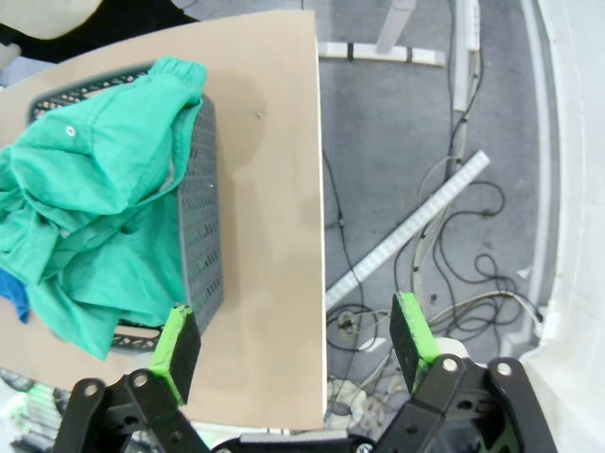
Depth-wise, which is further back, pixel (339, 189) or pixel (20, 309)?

Pixel (339, 189).

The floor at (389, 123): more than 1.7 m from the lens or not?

No.

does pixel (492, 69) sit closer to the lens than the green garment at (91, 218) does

No.

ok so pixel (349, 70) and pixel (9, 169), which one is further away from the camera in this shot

Pixel (349, 70).

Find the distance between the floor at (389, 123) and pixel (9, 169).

Approx. 1.234 m.

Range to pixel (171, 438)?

Approx. 0.074 m.

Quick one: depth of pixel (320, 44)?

Approx. 1.188 m.

